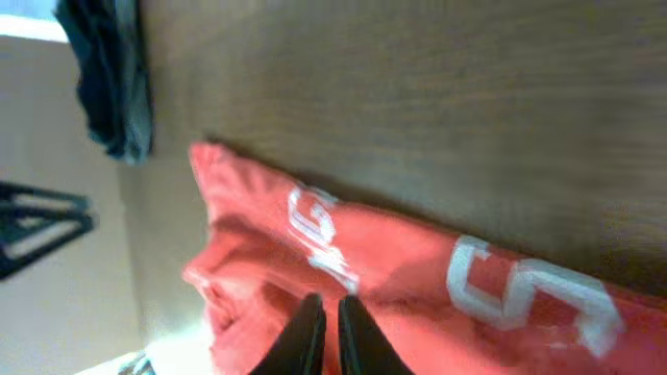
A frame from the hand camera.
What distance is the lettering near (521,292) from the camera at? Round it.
4 inches

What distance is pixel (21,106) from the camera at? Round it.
29 inches

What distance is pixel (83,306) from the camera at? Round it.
33 inches

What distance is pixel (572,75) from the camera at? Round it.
4 inches

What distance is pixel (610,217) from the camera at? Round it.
4 inches

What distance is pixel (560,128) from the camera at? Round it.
4 inches

